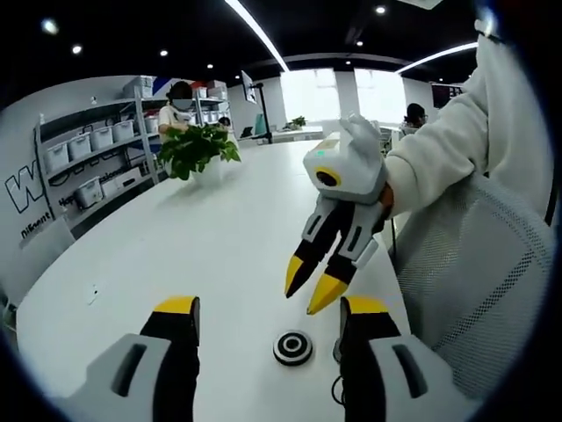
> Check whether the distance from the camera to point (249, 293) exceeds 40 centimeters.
No.
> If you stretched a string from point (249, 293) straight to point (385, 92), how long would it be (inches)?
242.4 inches.
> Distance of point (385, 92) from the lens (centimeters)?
391.3 centimeters.
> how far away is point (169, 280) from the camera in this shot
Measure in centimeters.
29.4 centimeters.
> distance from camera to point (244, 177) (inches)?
32.7 inches.
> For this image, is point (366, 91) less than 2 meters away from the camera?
No.
